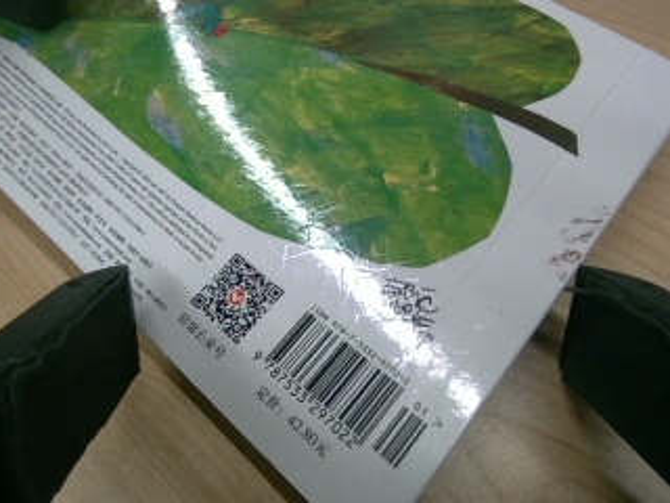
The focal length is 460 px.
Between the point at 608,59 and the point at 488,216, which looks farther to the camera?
the point at 608,59

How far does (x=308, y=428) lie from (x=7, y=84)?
0.408ft

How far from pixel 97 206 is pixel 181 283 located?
0.104 ft

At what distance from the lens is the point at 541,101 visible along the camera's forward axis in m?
0.11

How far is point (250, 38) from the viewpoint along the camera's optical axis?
0.374 ft

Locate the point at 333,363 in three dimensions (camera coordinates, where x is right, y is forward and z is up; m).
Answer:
(0.000, 0.086, -0.021)

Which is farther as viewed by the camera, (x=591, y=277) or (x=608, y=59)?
(x=608, y=59)

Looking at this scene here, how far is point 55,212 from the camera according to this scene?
0.344ft

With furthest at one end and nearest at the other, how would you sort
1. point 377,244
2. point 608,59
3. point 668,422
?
point 608,59 > point 377,244 > point 668,422

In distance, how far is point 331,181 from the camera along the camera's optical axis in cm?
10.2

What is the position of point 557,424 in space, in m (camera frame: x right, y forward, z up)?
(0.044, 0.093, -0.035)

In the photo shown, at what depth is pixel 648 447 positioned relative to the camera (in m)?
0.07

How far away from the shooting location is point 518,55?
0.384ft

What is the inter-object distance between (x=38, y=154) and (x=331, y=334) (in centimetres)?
8.9

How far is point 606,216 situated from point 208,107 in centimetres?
9.0

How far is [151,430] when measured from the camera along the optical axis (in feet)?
0.31

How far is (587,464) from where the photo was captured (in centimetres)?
9.0
